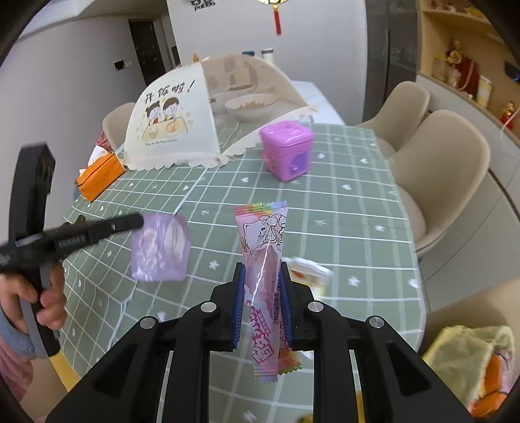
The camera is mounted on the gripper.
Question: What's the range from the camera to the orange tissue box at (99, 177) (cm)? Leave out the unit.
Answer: 43.7

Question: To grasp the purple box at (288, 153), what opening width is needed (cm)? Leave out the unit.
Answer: 9.4

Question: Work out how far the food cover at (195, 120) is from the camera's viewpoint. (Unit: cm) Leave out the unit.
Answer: 43.4

